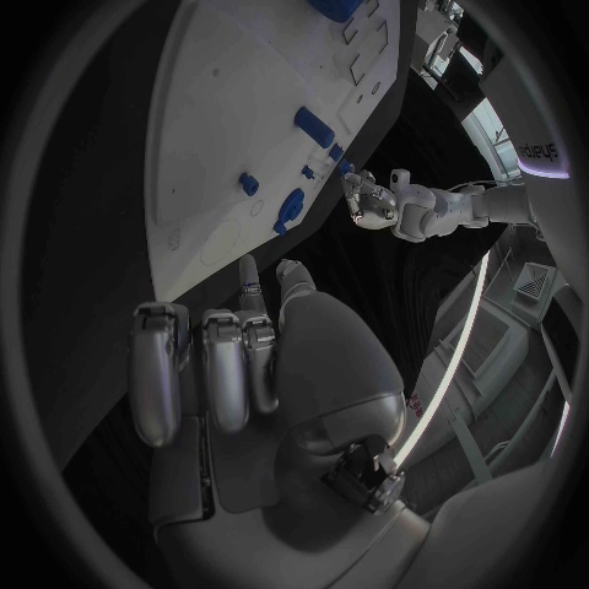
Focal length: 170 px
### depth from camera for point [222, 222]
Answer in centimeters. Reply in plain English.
Looking through the camera, point [222, 222] is about 17.2 cm away.

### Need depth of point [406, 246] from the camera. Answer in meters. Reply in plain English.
Along the camera's viewing axis, point [406, 246] is 0.985 m out.

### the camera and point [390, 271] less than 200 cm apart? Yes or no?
yes

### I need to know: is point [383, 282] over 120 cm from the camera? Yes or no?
no

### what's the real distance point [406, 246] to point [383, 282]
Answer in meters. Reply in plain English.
Measured in 3D, the distance from point [406, 246] to point [383, 282] is 0.319 m.

